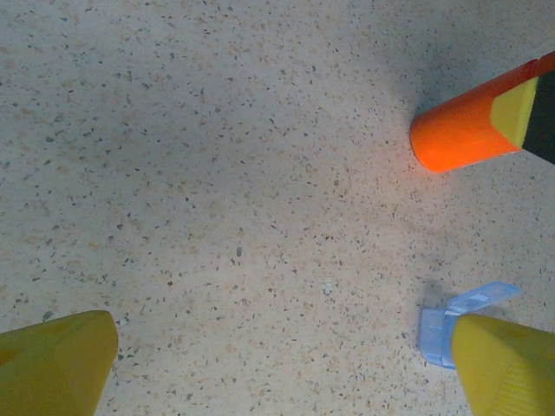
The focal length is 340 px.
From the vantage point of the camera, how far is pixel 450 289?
0.879ft

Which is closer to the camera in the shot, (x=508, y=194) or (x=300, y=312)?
(x=300, y=312)

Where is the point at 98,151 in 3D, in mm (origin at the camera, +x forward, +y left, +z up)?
(170, 91, 28)

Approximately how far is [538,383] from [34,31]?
23.2 cm

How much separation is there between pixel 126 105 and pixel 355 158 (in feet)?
0.51

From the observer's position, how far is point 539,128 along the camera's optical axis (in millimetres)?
167

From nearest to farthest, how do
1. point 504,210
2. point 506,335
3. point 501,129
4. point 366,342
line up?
point 506,335 → point 501,129 → point 366,342 → point 504,210

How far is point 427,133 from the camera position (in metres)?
0.26

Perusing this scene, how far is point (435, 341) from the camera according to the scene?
232 millimetres

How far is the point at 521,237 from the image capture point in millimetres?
324

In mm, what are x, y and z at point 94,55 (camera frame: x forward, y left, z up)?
(176, 96, 80)

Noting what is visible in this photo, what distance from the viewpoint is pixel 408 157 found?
27.1 cm

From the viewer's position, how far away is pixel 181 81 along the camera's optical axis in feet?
0.64

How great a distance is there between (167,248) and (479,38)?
375 millimetres

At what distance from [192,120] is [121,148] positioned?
43 millimetres

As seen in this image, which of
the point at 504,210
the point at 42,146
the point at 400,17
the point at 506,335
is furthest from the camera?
the point at 504,210

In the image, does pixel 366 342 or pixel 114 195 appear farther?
pixel 366 342

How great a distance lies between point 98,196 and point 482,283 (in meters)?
0.30

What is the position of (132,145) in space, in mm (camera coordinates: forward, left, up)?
(177, 77, 33)

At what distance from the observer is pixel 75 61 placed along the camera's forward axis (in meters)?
0.17

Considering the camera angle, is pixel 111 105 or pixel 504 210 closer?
pixel 111 105

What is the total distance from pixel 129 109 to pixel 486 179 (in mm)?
308

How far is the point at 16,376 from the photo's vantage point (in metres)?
0.06
